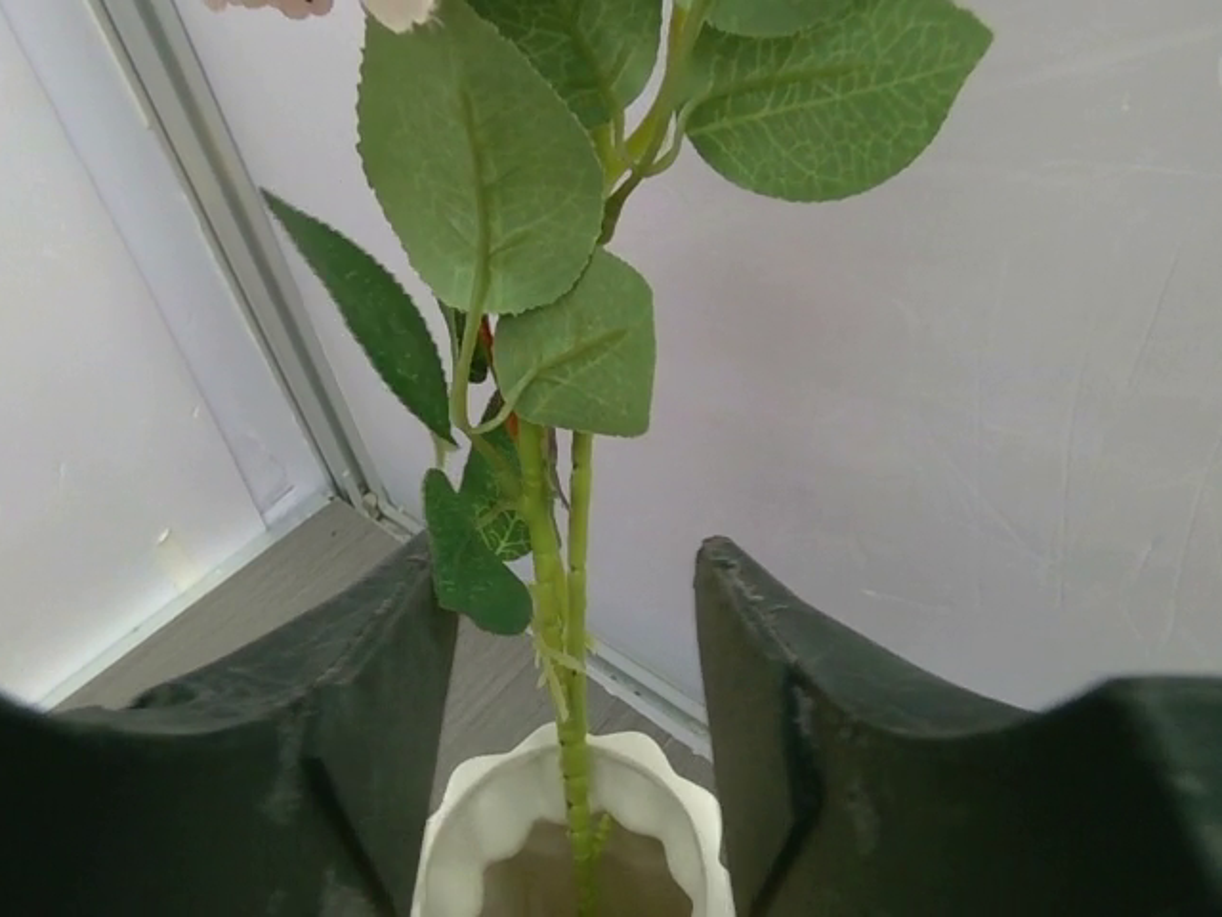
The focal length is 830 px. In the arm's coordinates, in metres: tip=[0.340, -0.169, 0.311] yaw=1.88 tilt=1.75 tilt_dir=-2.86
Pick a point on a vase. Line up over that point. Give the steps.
Vase: at (493, 864)
Where the gripper would land: (574, 554)
Error right in the picture ≈ -0.032 m
Error up in the picture ≈ -0.023 m
Picture right, in the arm's axes = (cos(yaw), sin(yaw)) = (cos(1.88), sin(1.88)) = (-0.304, 0.953)
Picture up, in the arm's axes = (-sin(yaw), cos(yaw)) = (-0.953, -0.304)
Move = error right × picture right + error up × picture up = -0.032 × (-0.304, 0.953) + (-0.023) × (-0.953, -0.304) = (0.032, -0.024) m
New position = tip + move = (0.340, -0.169) + (0.032, -0.024) = (0.372, -0.193) m
Length of the move = √(0.032² + (-0.024)²) = 0.040 m
Lined up already (within 0.02 m)? 0.040 ≥ 0.02, so no
